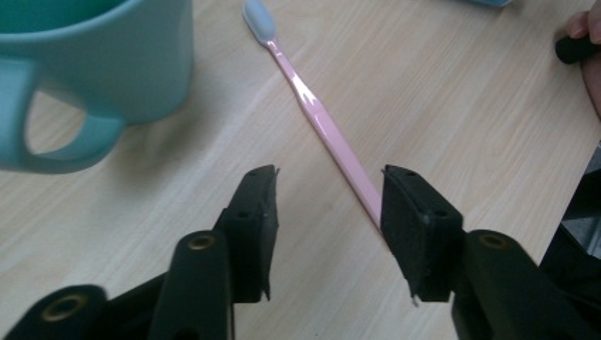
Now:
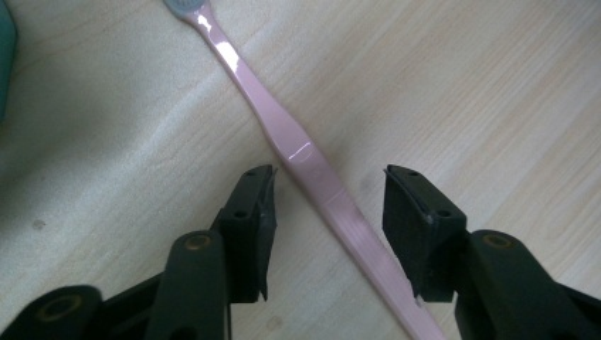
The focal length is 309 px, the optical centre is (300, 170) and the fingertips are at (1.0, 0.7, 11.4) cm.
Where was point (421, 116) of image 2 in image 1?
[393, 85]
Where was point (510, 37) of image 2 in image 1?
[435, 41]
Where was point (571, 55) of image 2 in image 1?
[475, 49]
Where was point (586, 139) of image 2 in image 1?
[500, 93]
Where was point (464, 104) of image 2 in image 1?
[416, 77]
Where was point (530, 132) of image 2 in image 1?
[462, 91]
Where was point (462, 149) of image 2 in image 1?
[421, 102]
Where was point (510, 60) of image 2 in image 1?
[439, 52]
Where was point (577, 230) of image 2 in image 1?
[513, 149]
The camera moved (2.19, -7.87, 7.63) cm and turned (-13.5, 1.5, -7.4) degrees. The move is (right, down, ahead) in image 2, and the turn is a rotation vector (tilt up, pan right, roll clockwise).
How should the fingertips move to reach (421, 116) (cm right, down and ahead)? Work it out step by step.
Match in image 1: (393, 85)
Lens distortion: small
Without the rotation = (393, 85) rotated by (13.5, -1.5, 7.4) degrees = (409, 15)
Shift in y = 15 − 116 = -101 px
Pixels from centre = 15 − 170 = -155 px
Depth = (focal length × move down − pixels from centre × move ahead) / shift = (309 × (-7.87) − (-155) × 7.63) / (-101) = (-2431.83 − (-1182.65)) / (-101) = -1249.18 / (-101) = 12.4 cm
Right of the camera = (x − centre x) × depth / focal length = (421 − 300) × 12.4 / 309 = 4.9 cm
Down from the camera = (y − centre y) × depth / focal length = (116 − 170) × 12.4 / 309 = -2.2 cm
From the fingertips = (right, down, depth) − fingertips = (4.9, -2.2, 12.4) − (1.0, 0.7, 11.4) = (3.9, -2.9, 1.0) cm
Is that point where the fingertips would close? no
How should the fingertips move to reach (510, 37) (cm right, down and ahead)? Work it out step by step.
Match in image 1: (435, 41)
Lens distortion: small
Without the rotation = (435, 41) rotated by (13.5, -1.5, 7.4) degrees = (465, -31)
Shift in y = -31 − 37 = -68 px
Pixels from centre = -31 − 170 = -201 px
Depth = (focal length × move down − pixels from centre × move ahead) / shift = (309 × (-7.87) − (-201) × 7.63) / (-68) = (-2431.83 − (-1533.63)) / (-68) = -898.2 / (-68) = 13.2 cm
Right of the camera ≈ 9.1 cm
Down from the camera ≈ -5.8 cm
From the fingertips = (right, down, depth) − fingertips = (9.1, -5.8, 13.2) − (1.0, 0.7, 11.4) = (8.1, -6.5, 1.8) cm
Is that point where the fingertips would close? no
